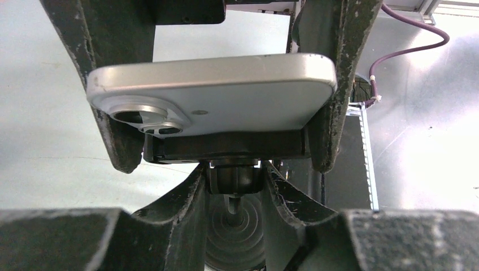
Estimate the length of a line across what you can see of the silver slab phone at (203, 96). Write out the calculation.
Real size ≈ 7.1 cm
Edges: (90, 103), (335, 89)
Apparent size = √((335 - 90)² + (103 - 89)²) = 245 px
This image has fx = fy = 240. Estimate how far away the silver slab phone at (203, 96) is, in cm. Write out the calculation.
Depth = focal length · real size / apparent size = 240 · 7.1 / 245 = 7.0 cm
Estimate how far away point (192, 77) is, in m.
0.062
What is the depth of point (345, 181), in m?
0.326
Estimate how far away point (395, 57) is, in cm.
47.6
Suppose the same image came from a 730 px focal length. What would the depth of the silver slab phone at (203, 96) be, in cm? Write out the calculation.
Depth = focal length · real size / apparent size = 730 · 7.1 / 245 = 21.2 cm
